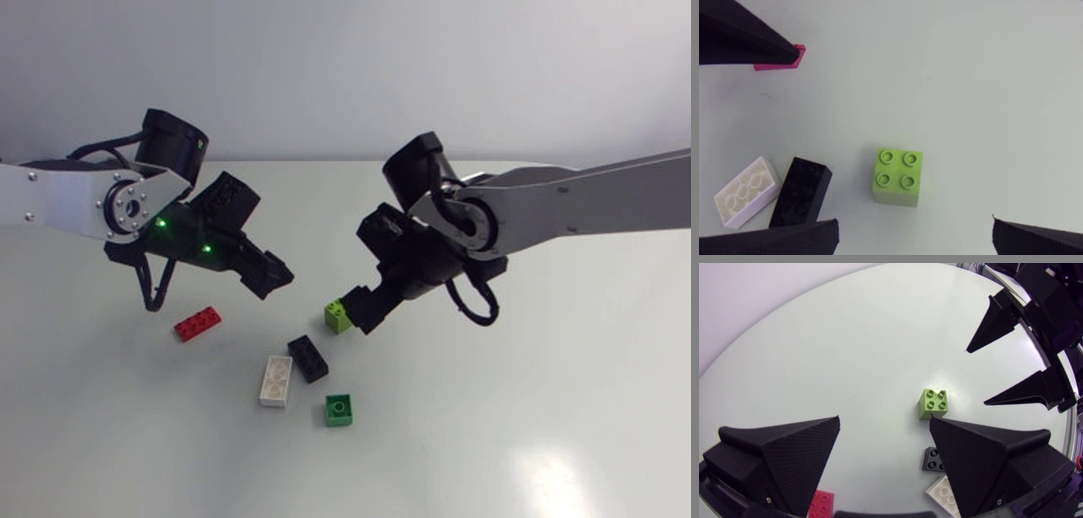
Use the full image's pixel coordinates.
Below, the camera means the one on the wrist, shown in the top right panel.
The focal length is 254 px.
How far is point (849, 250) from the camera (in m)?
0.184
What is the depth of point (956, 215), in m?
0.197
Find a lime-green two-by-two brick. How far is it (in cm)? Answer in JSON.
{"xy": [899, 179], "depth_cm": 16.7}
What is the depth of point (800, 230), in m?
0.080
